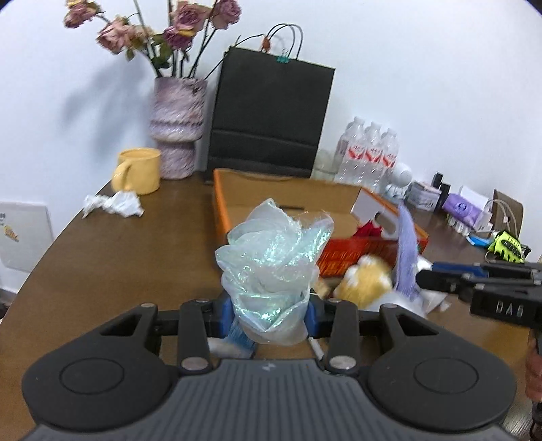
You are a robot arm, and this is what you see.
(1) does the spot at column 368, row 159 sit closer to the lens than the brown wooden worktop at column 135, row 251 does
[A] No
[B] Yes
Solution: A
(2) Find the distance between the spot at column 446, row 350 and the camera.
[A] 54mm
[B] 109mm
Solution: A
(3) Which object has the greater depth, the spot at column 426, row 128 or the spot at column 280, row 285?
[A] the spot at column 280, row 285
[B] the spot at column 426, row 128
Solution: B
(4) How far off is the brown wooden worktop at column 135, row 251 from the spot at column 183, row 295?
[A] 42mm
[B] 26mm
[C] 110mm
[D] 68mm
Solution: C
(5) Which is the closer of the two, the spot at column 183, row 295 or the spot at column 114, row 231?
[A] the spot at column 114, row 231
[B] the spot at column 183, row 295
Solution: B
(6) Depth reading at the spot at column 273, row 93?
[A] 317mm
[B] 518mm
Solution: B
